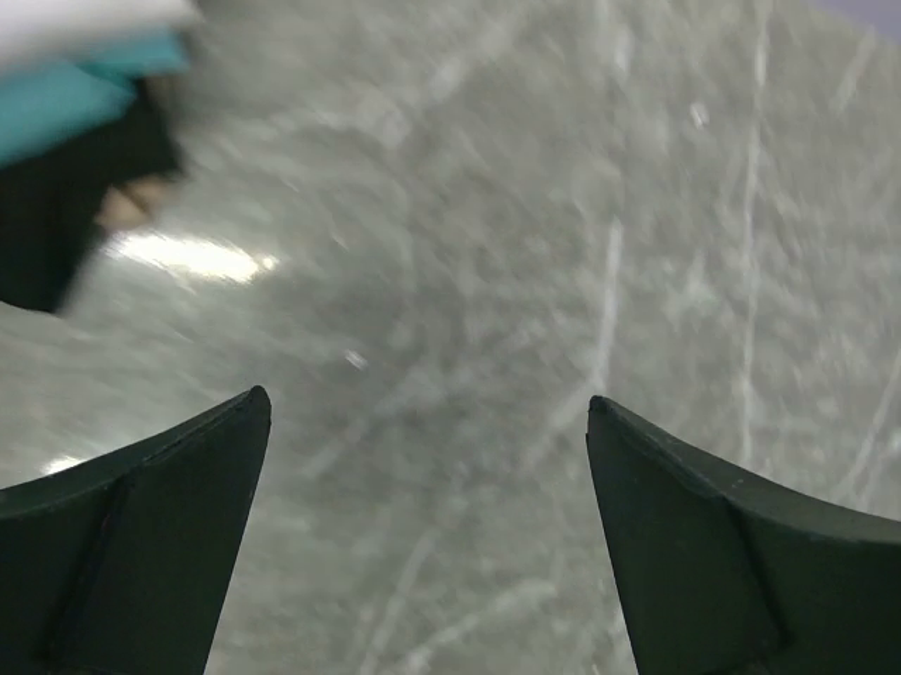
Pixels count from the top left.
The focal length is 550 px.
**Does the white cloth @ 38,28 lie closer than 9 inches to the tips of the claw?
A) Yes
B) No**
A

